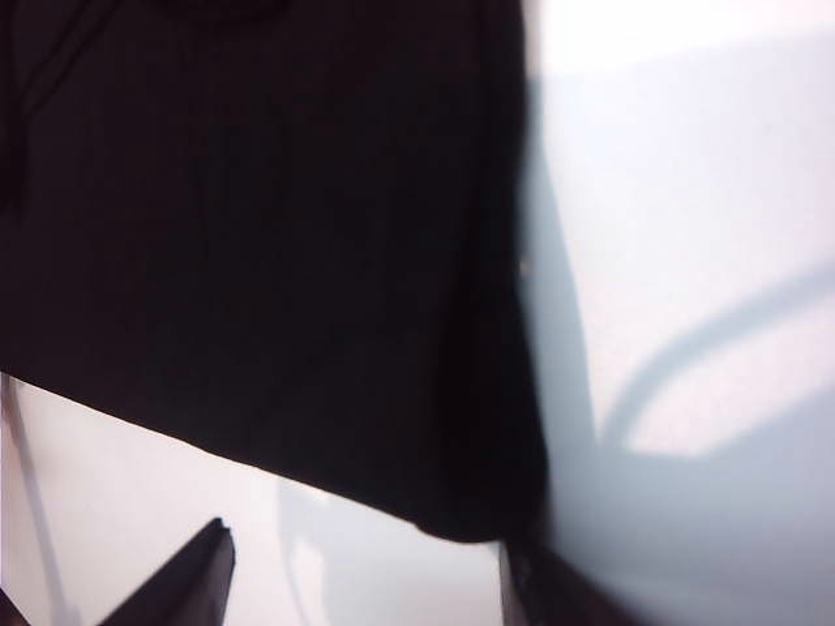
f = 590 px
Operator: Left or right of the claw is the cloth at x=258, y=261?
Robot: left
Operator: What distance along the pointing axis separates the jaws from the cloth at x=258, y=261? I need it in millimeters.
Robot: about 75mm
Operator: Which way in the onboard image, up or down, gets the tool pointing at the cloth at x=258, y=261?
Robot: up
